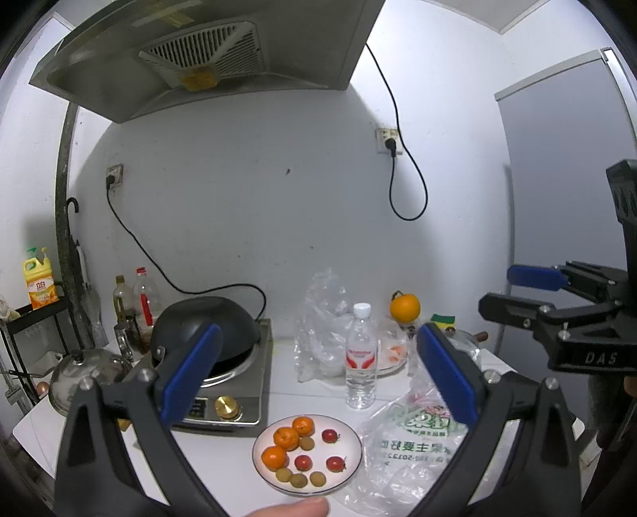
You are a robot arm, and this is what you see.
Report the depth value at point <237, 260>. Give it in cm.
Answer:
73 centimeters
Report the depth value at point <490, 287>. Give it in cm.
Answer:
83 centimeters
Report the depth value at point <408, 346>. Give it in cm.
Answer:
55 centimeters
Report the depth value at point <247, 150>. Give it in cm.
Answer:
69 centimeters
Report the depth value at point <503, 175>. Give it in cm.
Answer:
76 centimeters
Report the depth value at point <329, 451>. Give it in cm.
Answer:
31 centimeters
